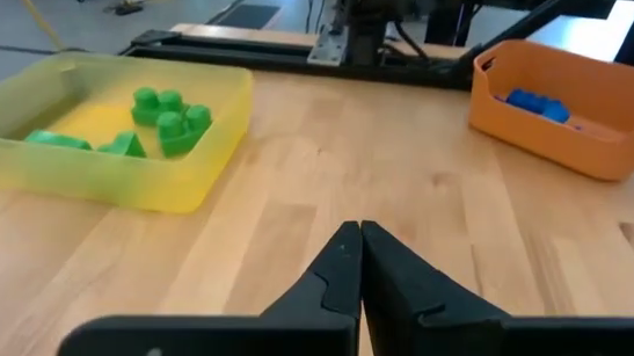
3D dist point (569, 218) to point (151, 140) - 44.3cm
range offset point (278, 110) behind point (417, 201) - 12.8cm
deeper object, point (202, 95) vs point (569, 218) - Point (202, 95)
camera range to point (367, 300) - 8.8cm
